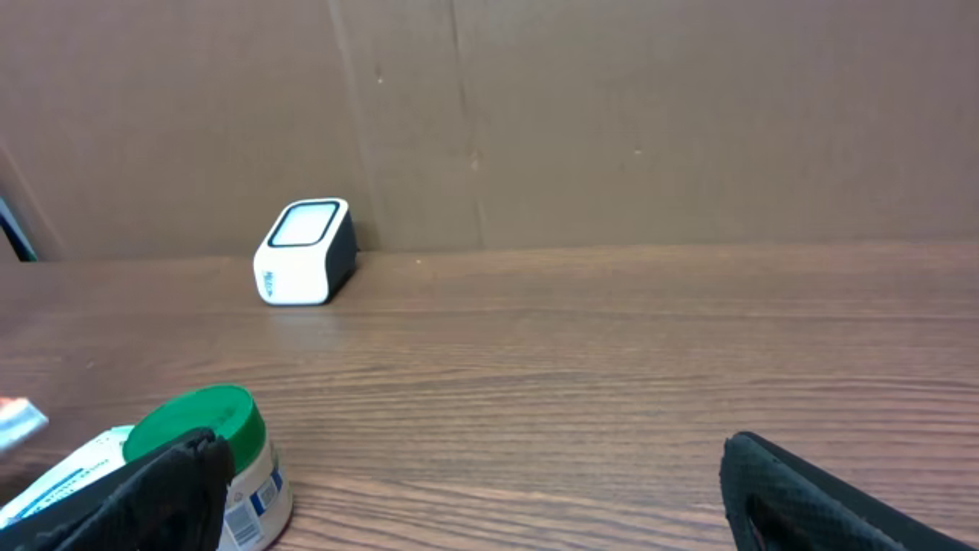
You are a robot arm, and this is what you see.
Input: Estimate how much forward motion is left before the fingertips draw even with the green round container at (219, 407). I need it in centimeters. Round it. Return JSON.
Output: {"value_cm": 15}
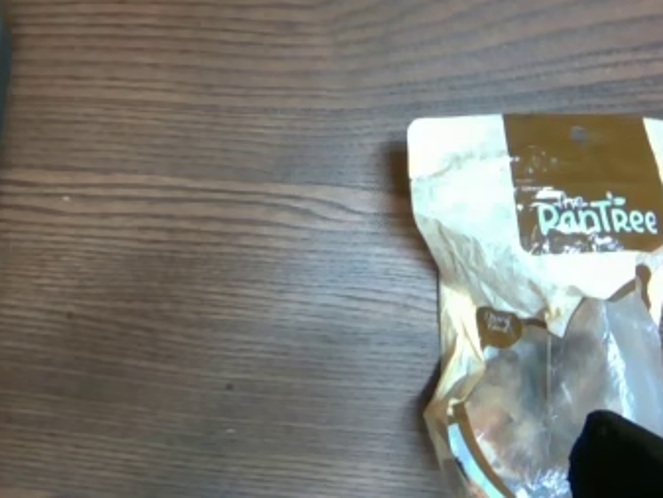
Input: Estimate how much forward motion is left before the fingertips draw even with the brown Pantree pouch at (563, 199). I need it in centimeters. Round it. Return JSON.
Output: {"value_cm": 18}
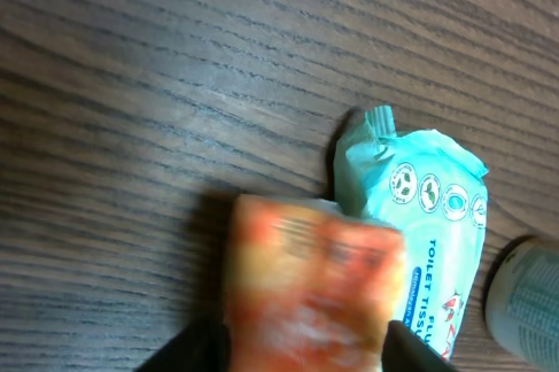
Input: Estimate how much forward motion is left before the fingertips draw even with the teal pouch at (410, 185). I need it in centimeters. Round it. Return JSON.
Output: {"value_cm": 5}
